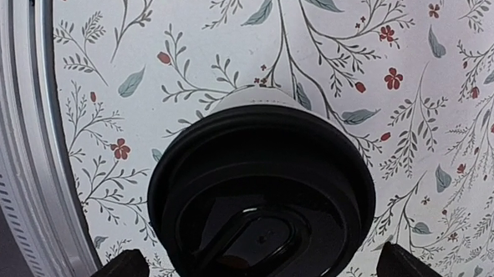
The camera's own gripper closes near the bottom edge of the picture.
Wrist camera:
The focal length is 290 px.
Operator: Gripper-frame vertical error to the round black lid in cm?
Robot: Up: 3.2 cm.
